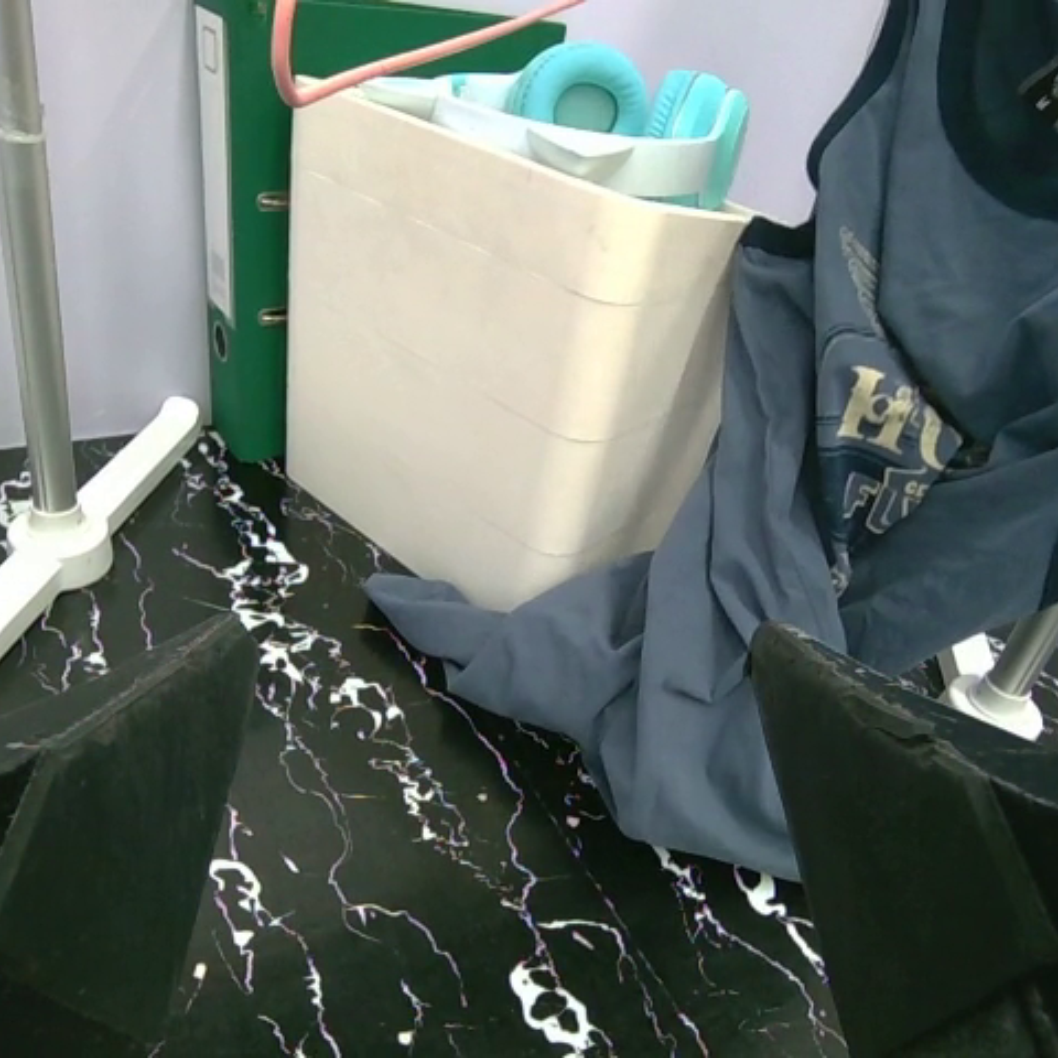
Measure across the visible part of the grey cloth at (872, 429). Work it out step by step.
Real span ≈ 21.0 cm
Endpoints: (735, 304), (1056, 596)
Span in pixels = √((1056 - 735)² + (596 - 304)²) = 434 px
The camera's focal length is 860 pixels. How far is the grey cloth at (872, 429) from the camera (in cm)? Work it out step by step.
Distance from the camera = focal length · real span / span in pixels = 860 · 21.0 / 434 = 41.6 cm
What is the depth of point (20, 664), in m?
0.471
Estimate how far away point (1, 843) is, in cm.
7.2
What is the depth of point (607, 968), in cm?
38.6
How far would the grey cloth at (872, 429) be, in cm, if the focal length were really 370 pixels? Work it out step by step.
Distance from the camera = focal length · real span / span in pixels = 370 · 21.0 / 434 = 17.9 cm
